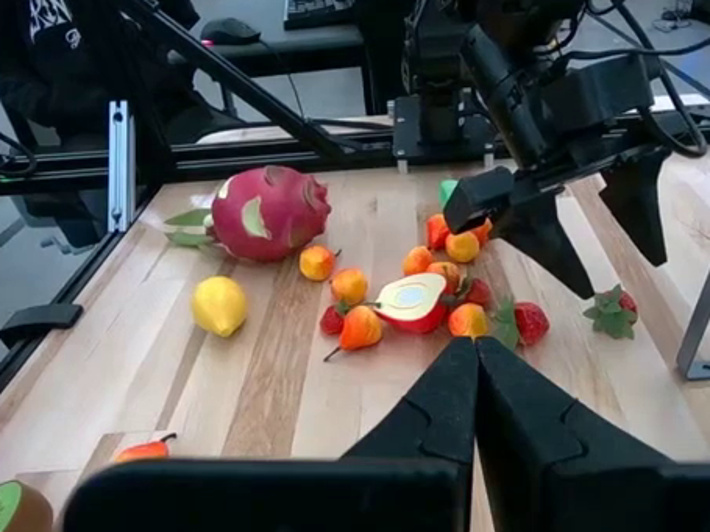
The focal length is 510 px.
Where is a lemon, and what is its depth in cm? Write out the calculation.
Location: (219, 297)
Opposite edges: (219, 276), (219, 334)
Size in pixels = 334 - 276 = 58 px
Actual size ≈ 4.7 cm
Distance from the camera = focal length · actual size / size in pixels = 510 · 4.7 / 58 = 41.3 cm
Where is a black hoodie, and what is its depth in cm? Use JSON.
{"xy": [25, 49], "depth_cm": 103.7}
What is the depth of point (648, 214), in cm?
34.8
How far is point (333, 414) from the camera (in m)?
0.348
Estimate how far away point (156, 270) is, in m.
0.496
